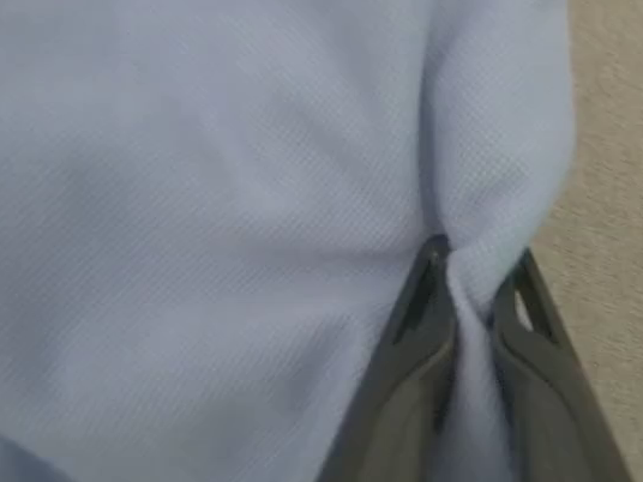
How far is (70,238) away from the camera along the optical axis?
0.387 feet

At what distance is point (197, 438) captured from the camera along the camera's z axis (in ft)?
0.382

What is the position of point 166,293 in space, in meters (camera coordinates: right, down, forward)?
(-0.027, 0.009, 0.117)

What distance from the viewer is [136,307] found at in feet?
0.388

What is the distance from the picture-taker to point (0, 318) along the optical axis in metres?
0.122

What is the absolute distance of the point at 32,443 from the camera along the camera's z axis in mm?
124

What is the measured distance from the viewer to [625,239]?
227mm

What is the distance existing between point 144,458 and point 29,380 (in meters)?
0.025

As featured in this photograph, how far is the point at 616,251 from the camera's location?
22.4cm

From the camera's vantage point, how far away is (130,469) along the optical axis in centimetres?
11.9

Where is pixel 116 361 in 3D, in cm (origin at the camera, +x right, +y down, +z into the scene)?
(-3.5, 2.1, 12.0)

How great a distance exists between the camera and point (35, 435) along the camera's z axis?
123 millimetres

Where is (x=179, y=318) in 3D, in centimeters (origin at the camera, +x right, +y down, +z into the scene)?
(-2.4, 1.3, 11.7)
